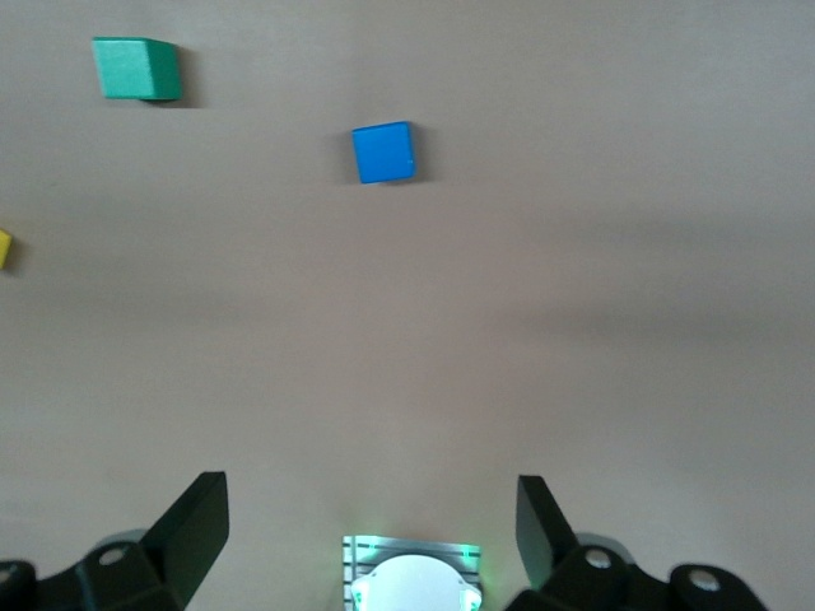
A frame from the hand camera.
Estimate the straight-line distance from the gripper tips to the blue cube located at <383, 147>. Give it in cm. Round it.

roughly 36 centimeters

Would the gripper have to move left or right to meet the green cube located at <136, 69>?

Looks like left.

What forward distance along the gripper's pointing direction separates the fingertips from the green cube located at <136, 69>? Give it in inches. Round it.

12 inches along the approach axis.

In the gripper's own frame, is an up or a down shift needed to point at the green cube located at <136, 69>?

You'd move up.

